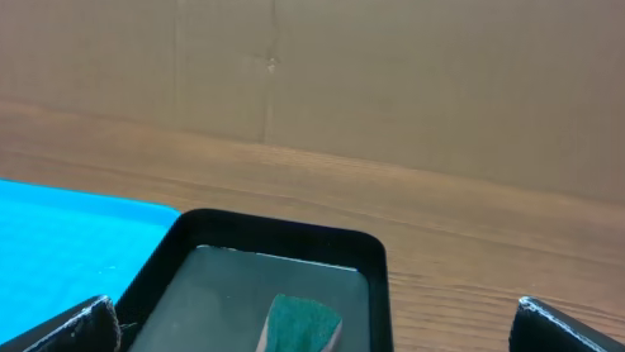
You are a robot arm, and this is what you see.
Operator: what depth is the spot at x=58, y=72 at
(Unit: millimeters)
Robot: 659 millimeters
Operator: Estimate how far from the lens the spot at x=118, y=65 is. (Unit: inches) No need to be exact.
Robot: 25 inches
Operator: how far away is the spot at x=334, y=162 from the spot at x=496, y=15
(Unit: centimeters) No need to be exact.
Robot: 29 centimeters
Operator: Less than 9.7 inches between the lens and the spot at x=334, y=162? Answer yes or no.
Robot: No
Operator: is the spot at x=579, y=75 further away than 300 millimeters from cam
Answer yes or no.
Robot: Yes
